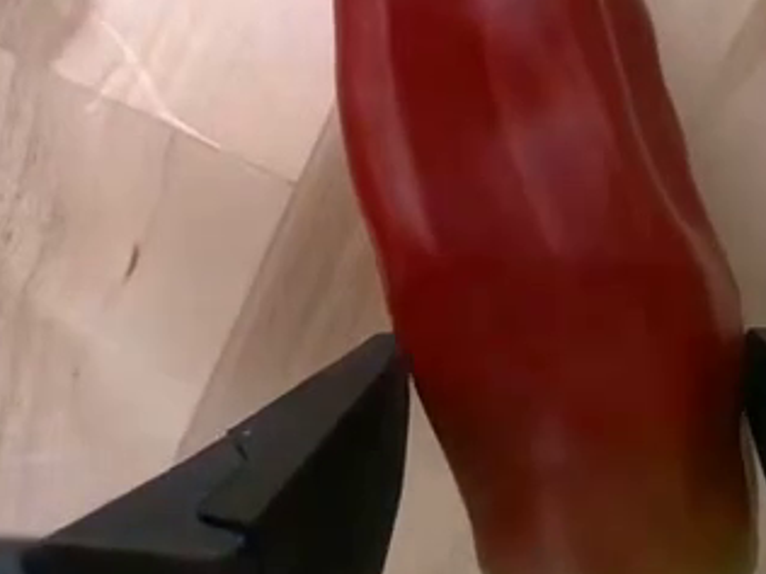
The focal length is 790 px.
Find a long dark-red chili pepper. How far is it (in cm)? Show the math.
Location: (541, 277)
Edge pixels: (376, 253), (686, 164)
Size in pixels = √((686 − 376)² + (253 − 164)²) = 323 px
Real size ≈ 3.6 cm
Depth = focal length × real size ÷ size in pixels = 790 × 3.6 ÷ 323 = 8.8 cm
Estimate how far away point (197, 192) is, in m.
0.115
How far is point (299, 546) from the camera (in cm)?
7.0
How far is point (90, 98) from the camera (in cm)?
11.1
